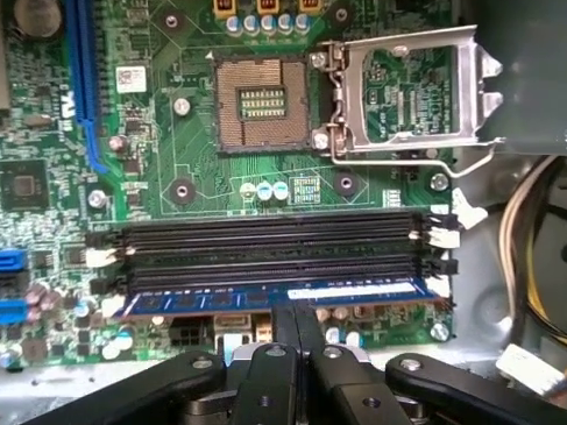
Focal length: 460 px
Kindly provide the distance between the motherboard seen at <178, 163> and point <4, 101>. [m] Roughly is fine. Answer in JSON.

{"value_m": 0.08}

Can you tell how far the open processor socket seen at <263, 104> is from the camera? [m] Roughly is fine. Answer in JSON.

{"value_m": 0.20}

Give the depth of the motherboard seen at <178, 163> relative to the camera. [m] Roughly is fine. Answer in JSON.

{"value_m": 0.21}

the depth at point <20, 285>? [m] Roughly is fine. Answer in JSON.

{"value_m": 0.21}

